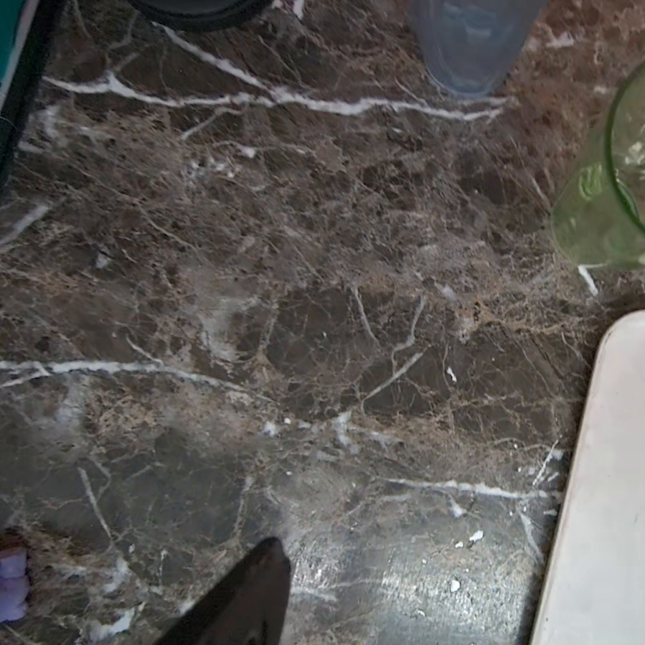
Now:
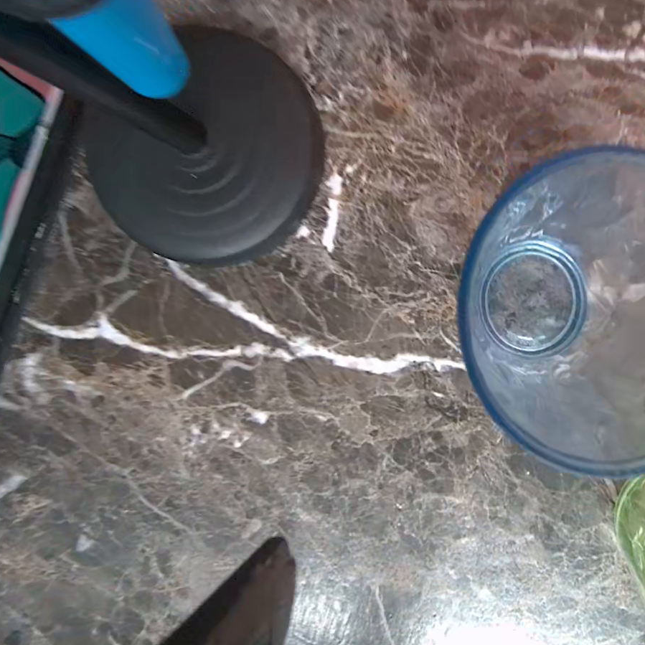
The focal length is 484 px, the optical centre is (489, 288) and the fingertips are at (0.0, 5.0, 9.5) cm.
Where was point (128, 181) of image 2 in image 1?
out of view
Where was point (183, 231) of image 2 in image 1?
out of view
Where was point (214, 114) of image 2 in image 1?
out of view
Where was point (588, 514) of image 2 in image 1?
[528, 223]
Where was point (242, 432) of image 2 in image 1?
[234, 165]
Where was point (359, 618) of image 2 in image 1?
[342, 314]
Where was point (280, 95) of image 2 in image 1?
out of view
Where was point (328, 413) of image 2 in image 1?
[306, 147]
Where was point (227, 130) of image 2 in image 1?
out of view
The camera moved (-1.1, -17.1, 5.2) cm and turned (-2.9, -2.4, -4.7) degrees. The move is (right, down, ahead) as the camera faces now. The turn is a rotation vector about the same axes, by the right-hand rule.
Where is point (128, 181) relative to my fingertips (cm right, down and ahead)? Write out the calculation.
Same point in image 1: out of view, so can't triangulate
Depth by eye ≈ 23.5 cm
Right of the camera ≈ -17.5 cm
Down from the camera ≈ -4.9 cm
Offset = (right, down, depth) − fingertips = (-17.5, -4.9, 23.5) − (0.0, 5.0, 9.5) = (-17.5, -9.9, 14.0) cm
Between the fingers? no
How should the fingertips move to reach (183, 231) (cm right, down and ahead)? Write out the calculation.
Same point in image 1: out of view, so can't triangulate
Depth by eye ≈ 23.8 cm
Right of the camera ≈ -15.1 cm
Down from the camera ≈ -2.6 cm
Offset = (right, down, depth) − fingertips = (-15.1, -2.6, 23.8) − (0.0, 5.0, 9.5) = (-15.1, -7.6, 14.3) cm
Between the fingers? no
